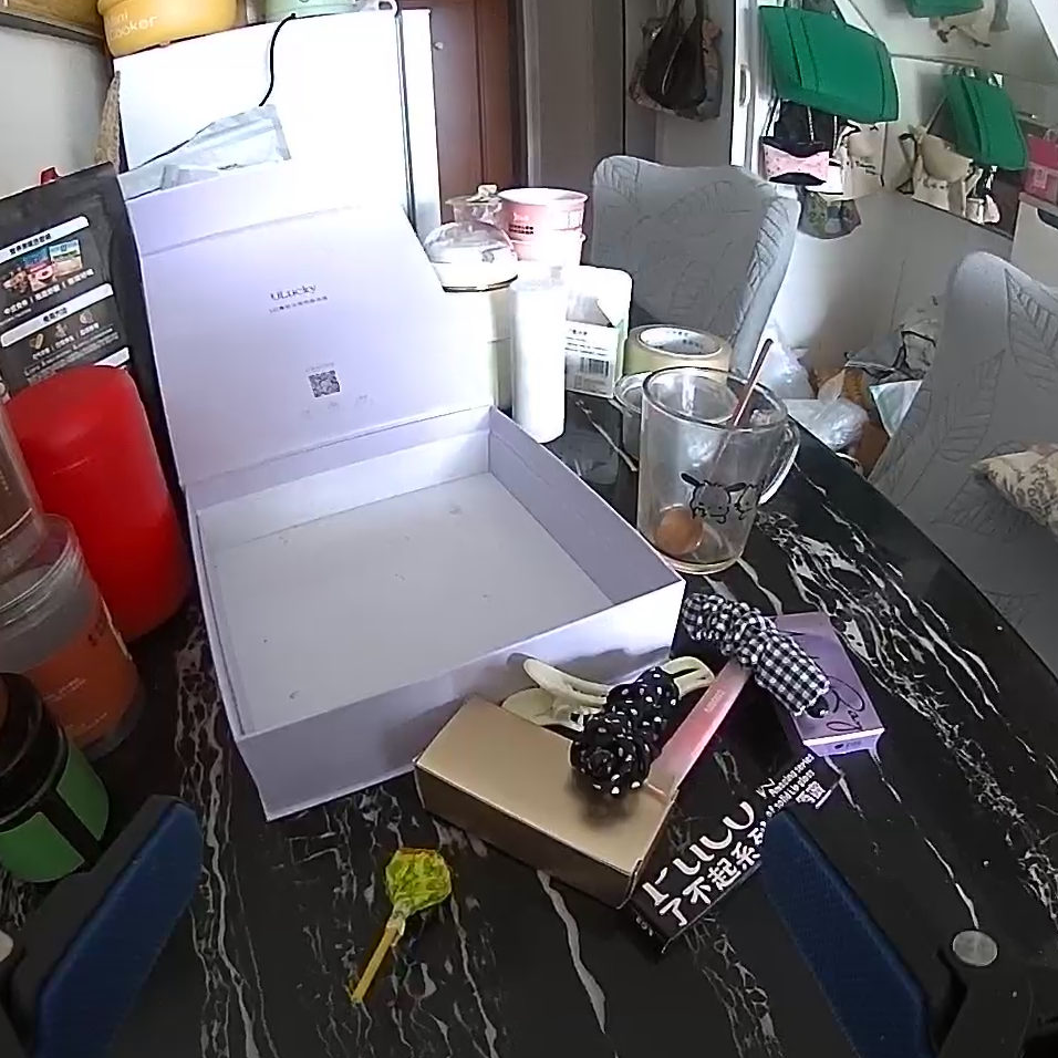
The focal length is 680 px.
### After turning this image 90 degrees to the right, is the red canister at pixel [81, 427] in the bottom or top half?
top

### Which vertical edge of the picture, left or right, is furthest from the red canister?
right

